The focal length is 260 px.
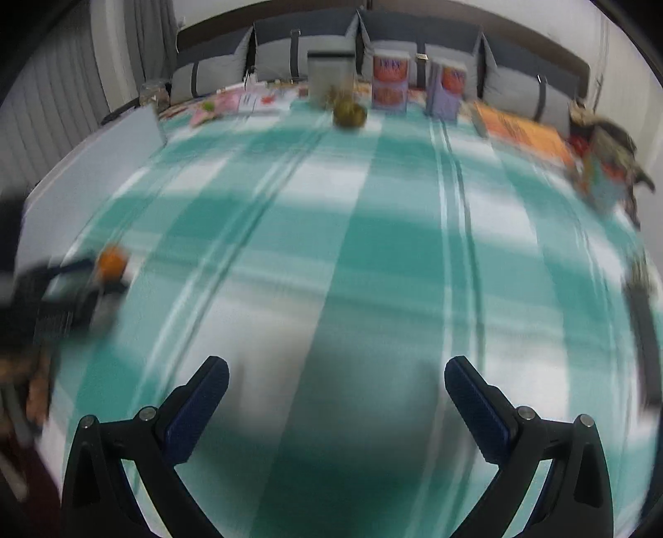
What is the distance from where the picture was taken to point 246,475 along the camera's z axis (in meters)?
0.096

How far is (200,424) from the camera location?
0.246 ft

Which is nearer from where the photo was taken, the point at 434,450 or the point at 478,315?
the point at 434,450

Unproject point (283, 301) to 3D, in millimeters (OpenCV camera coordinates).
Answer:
(-32, 11, 154)

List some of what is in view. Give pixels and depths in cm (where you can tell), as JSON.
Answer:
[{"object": "orange", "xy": [111, 260]}, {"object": "green fruit", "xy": [350, 112], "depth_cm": 28.4}]

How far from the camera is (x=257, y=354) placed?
135 millimetres

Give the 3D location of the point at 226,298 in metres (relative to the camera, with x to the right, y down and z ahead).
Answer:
(-0.072, 0.009, 0.156)

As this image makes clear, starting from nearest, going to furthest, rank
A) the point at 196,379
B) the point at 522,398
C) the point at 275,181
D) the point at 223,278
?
the point at 196,379
the point at 522,398
the point at 223,278
the point at 275,181

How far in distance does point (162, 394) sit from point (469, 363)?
16.7 cm

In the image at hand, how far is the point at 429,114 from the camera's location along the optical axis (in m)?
0.359

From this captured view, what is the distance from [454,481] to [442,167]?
0.287 meters

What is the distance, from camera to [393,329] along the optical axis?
14.2cm

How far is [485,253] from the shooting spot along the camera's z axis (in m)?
0.174

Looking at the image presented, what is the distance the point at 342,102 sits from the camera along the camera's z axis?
0.287 metres

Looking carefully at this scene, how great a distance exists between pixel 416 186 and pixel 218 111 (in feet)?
1.389

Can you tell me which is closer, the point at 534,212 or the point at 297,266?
the point at 297,266

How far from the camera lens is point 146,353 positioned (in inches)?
5.19

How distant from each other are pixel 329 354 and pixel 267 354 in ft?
0.114
